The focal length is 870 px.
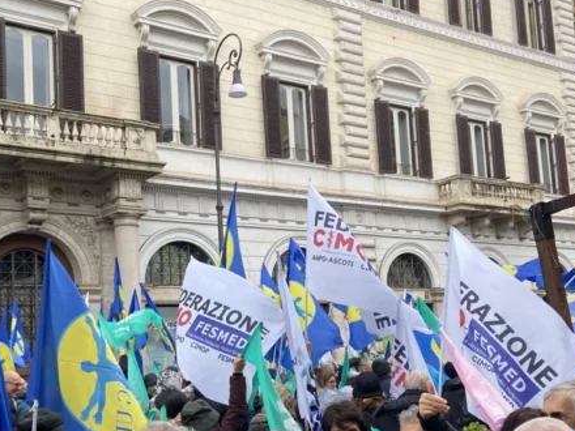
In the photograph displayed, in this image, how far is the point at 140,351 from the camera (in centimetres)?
1186

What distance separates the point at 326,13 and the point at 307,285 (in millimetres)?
14203

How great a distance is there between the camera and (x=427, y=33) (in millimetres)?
23173

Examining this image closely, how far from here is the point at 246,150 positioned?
19.1 metres

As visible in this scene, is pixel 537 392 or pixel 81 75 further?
pixel 81 75

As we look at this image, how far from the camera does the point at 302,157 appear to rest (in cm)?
2011

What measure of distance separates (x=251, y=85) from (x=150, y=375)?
10.1 metres

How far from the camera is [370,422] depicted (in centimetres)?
602

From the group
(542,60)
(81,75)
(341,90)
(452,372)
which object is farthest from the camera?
(542,60)

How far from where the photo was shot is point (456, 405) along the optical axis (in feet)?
22.9

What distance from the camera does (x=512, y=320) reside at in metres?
5.33

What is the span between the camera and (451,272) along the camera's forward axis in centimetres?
575

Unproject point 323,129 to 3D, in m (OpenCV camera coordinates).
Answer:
(0.83, -1.98, 20.42)

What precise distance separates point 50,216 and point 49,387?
11.2m

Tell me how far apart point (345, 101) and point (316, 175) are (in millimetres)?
2122

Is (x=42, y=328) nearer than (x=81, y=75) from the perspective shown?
Yes

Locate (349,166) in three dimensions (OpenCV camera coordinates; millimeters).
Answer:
(1460, -1151, 20721)

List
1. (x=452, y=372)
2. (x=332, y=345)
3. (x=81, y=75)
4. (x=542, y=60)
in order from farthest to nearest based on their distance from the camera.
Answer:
1. (x=542, y=60)
2. (x=81, y=75)
3. (x=332, y=345)
4. (x=452, y=372)

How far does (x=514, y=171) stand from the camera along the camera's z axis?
24.8m

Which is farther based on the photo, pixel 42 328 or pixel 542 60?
pixel 542 60

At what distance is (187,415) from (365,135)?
1553 cm

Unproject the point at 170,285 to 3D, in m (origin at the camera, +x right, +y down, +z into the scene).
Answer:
(-2.35, 1.40, 17.43)

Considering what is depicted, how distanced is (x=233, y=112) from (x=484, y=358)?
46.7 ft
